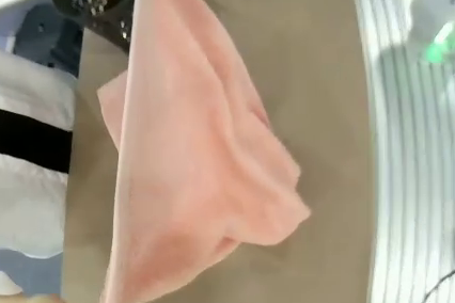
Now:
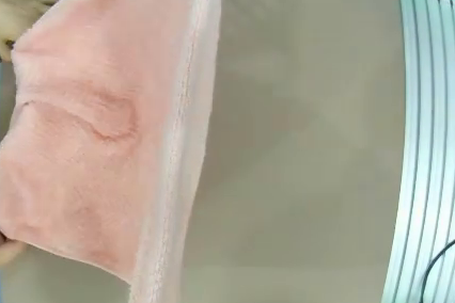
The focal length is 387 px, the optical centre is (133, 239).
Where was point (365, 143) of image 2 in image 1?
[342, 190]
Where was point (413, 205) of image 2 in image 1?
[404, 246]
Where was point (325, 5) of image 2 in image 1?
[308, 86]
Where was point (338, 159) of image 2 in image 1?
[320, 204]
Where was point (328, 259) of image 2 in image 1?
[316, 285]
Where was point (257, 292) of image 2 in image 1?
out of view
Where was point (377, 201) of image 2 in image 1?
[355, 235]
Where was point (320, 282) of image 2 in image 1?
out of view
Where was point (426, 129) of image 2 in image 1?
[412, 180]
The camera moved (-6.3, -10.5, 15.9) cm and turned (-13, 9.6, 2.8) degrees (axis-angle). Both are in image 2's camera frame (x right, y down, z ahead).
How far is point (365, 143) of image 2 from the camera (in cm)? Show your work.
In image 1: (342, 190)
Lens distortion: too large to triangulate
Depth ≈ 43.4 cm
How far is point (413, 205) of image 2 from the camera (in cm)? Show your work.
In image 1: (404, 246)
Lens distortion: too large to triangulate
Depth ≈ 54.7 cm
